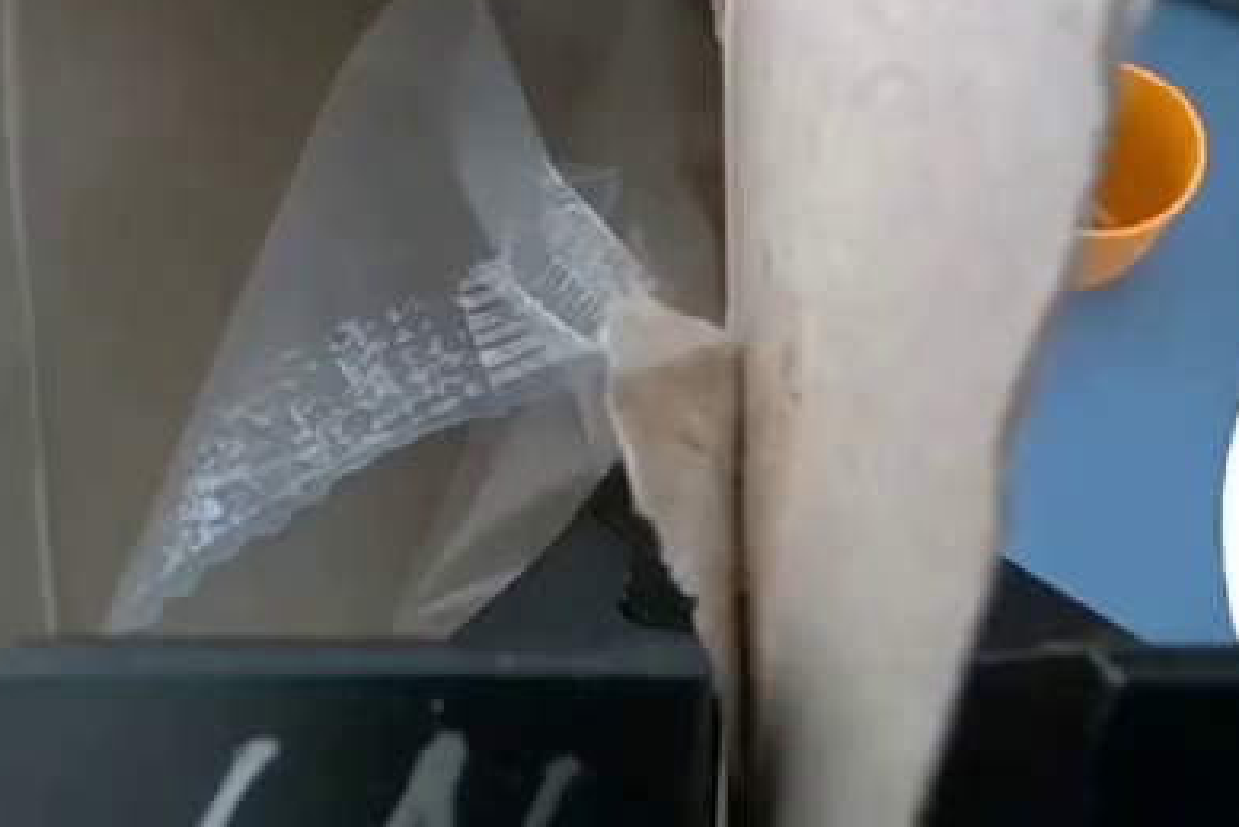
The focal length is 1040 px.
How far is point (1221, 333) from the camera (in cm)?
46.9
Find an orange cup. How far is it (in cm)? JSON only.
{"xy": [1151, 174], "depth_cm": 44.1}
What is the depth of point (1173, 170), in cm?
42.9
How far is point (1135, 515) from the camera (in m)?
0.451
